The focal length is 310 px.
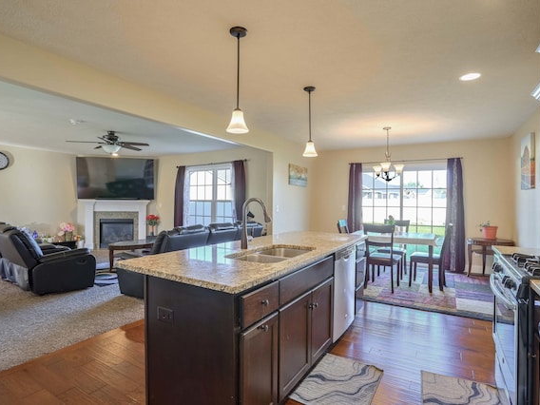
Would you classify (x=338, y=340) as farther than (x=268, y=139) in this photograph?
No

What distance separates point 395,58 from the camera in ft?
8.44

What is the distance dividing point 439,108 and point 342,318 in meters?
2.88

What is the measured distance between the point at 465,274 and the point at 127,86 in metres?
6.09

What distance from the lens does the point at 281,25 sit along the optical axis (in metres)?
2.14

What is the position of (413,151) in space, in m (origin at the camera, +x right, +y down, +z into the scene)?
(2.92, -1.04, 6.19)

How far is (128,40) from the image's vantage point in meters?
2.39

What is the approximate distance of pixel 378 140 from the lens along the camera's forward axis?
229 inches

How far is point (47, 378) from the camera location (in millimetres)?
2256

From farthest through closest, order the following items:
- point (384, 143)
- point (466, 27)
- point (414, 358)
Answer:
point (384, 143), point (414, 358), point (466, 27)

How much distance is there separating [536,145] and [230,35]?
399 cm

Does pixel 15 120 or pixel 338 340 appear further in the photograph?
pixel 15 120

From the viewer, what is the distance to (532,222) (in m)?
4.06

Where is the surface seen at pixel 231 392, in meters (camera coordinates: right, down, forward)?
(-0.19, 0.92, 1.50)

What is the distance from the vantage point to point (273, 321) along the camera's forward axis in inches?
69.7

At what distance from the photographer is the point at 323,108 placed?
13.0 feet

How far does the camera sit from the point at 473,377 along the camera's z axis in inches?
90.1

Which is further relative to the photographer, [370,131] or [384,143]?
[384,143]

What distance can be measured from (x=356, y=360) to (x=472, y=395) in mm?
817

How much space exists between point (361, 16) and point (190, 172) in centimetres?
644

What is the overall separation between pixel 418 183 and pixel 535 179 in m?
2.47

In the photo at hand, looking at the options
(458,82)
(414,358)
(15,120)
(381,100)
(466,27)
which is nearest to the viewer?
(466,27)

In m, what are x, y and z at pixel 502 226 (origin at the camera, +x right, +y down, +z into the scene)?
(4.19, 0.44, 5.43)
